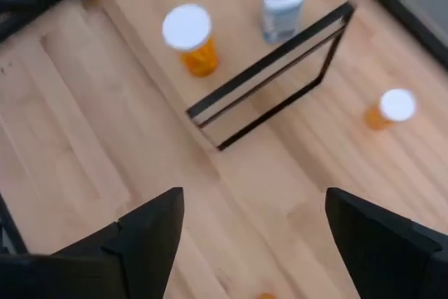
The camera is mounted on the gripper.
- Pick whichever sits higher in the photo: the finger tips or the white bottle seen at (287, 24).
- The white bottle seen at (287, 24)
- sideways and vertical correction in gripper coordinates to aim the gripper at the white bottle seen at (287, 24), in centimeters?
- Right 4.3 cm and up 7.9 cm
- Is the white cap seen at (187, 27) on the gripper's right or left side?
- Left
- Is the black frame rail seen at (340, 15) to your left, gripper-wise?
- No
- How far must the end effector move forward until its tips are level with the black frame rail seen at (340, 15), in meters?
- Approximately 0.202 m
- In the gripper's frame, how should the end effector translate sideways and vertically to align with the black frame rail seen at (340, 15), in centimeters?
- Right 9.7 cm and up 8.9 cm
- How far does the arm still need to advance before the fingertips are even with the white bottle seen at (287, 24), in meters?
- Approximately 0.193 m
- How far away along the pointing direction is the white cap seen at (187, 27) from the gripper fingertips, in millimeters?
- Approximately 174 mm
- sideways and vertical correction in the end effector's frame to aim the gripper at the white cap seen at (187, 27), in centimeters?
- Left 5.2 cm and up 7.5 cm
